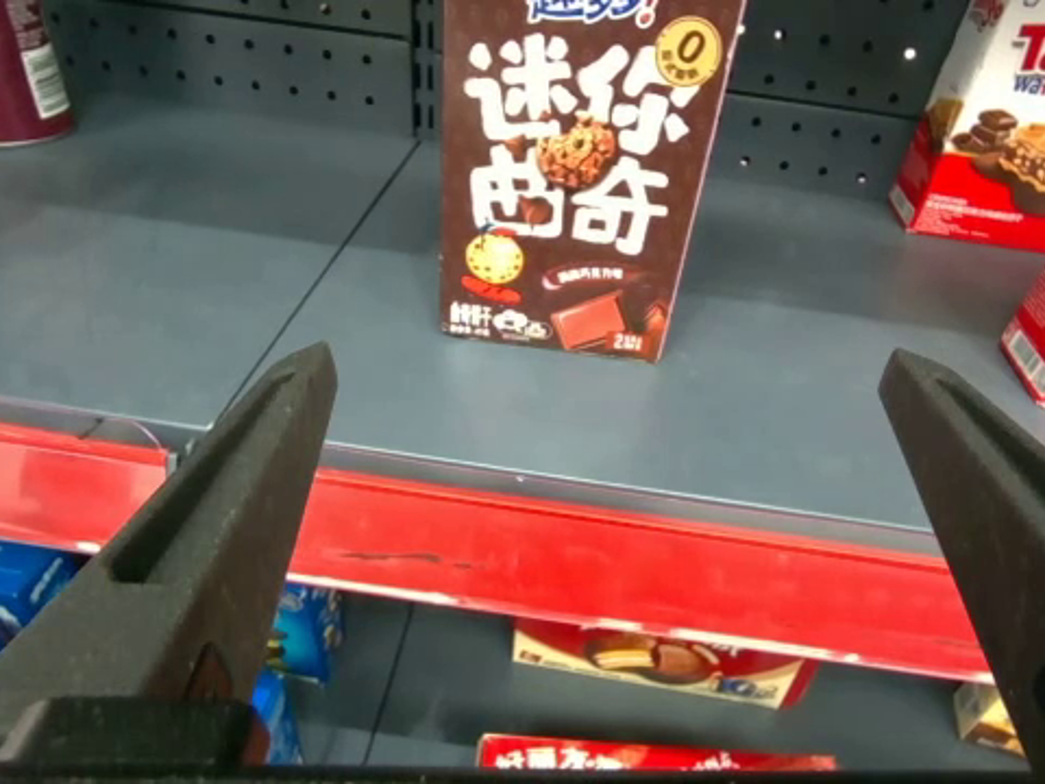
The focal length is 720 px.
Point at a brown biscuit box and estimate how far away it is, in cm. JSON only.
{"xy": [578, 173], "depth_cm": 24.7}
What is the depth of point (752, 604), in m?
0.236
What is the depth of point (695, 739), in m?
0.595
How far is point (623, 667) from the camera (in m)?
0.621
